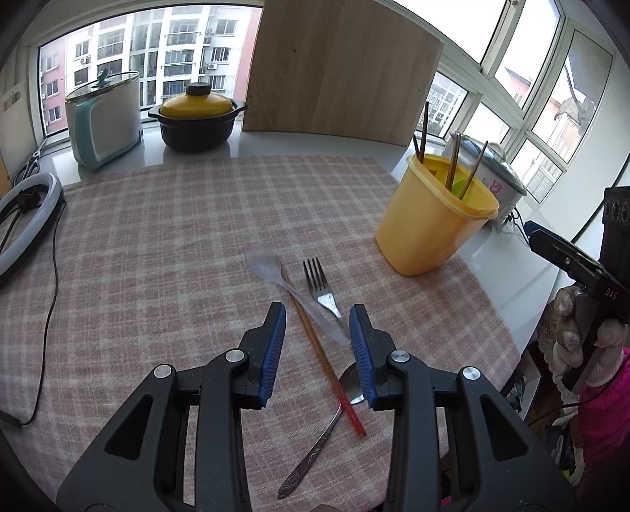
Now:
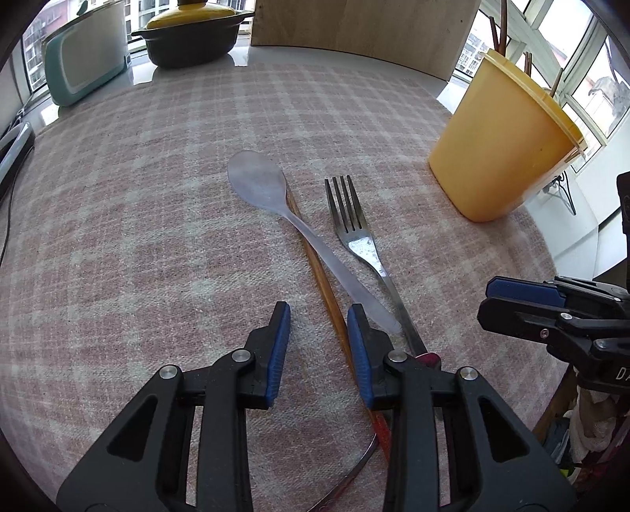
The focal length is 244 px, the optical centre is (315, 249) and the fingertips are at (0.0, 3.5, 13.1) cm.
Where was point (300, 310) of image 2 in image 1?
[289, 337]
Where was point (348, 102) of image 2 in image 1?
[318, 193]
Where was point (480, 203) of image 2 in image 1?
[408, 264]
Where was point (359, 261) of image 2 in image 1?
[324, 308]
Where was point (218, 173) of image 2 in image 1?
[237, 255]
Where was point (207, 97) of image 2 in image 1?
[218, 191]
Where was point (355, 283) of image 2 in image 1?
[323, 320]
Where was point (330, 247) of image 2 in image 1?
[307, 300]
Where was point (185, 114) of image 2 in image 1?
[205, 205]
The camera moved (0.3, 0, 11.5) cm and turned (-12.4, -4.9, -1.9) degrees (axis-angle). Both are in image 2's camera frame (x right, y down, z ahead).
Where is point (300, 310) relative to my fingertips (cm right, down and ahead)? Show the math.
In image 1: (289, 337)
Lens distortion: too large to triangulate
Depth ≈ 13.0 cm
Right of the camera = (x - centre x) × depth / focal length = (300 - 315) × 13.0 / 244 = -0.8 cm
Down from the camera = (y - centre y) × depth / focal length = (310 - 249) × 13.0 / 244 = 3.2 cm
Offset = (right, down, depth) - fingertips = (-0.8, 3.2, 13.0) - (0.0, 3.5, 13.1) = (-0.8, -0.3, -0.1) cm
Between the fingers? yes
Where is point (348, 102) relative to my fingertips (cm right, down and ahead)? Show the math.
In image 1: (318, 193)
Lens distortion: too large to triangulate
Depth ≈ 24.9 cm
Right of the camera ≈ 3.9 cm
Down from the camera ≈ -17.5 cm
Offset = (right, down, depth) - fingertips = (3.9, -17.5, 24.9) - (0.0, 3.5, 13.1) = (3.9, -21.0, 11.8) cm
Between the fingers? no
